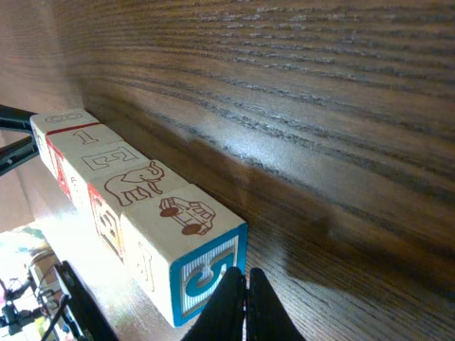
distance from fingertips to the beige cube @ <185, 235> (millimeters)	23
